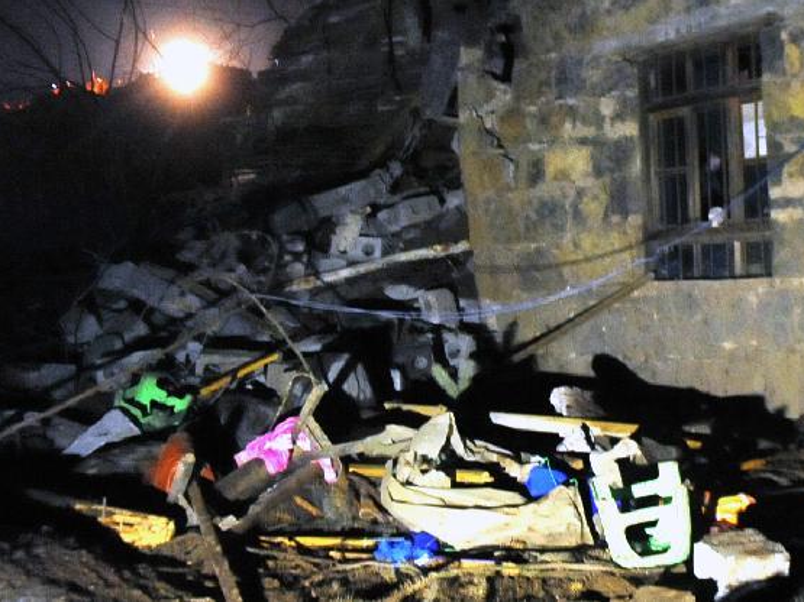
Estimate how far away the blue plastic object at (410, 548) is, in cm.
427.0
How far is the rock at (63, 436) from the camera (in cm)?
692.6
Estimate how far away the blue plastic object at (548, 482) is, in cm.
446.9
